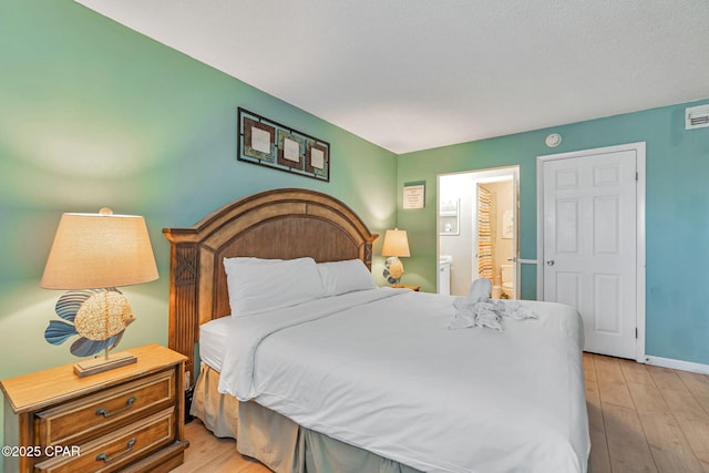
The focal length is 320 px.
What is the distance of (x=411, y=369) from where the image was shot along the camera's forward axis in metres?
1.28

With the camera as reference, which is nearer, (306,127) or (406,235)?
(306,127)

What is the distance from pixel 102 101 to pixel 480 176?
15.0 feet

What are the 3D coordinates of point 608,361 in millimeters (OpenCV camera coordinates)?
(2523, 1242, 3203)

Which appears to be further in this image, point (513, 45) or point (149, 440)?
point (513, 45)

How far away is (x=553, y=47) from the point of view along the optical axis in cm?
210

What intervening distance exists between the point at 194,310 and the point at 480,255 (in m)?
4.49

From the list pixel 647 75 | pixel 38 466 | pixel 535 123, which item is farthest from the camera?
pixel 535 123

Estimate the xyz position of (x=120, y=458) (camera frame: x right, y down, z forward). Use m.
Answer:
(-1.06, 1.00, 1.46)

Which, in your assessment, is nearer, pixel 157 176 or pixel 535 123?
pixel 157 176

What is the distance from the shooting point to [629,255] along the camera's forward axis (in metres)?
3.21

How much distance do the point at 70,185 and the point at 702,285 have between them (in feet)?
15.9

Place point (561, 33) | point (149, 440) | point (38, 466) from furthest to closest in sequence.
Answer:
point (561, 33) > point (149, 440) > point (38, 466)

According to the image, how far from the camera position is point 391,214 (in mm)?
4641

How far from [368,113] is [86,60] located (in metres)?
2.17

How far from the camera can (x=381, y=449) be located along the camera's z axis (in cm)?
120

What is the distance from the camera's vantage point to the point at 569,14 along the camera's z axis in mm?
1810

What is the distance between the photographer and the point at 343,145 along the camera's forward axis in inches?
145

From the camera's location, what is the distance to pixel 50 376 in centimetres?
147

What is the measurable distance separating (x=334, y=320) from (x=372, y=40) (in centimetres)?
178

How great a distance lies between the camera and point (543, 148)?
3631mm

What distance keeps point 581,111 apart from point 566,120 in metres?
0.23

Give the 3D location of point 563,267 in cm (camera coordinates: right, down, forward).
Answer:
(229, 34, 354)
